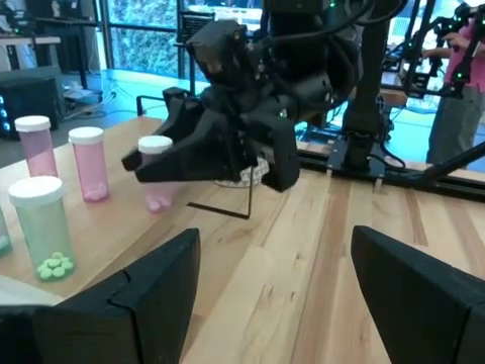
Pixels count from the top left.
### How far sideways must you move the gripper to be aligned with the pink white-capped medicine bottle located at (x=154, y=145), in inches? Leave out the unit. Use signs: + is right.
-3.4

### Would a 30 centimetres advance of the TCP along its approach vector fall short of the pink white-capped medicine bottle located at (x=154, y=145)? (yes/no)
no

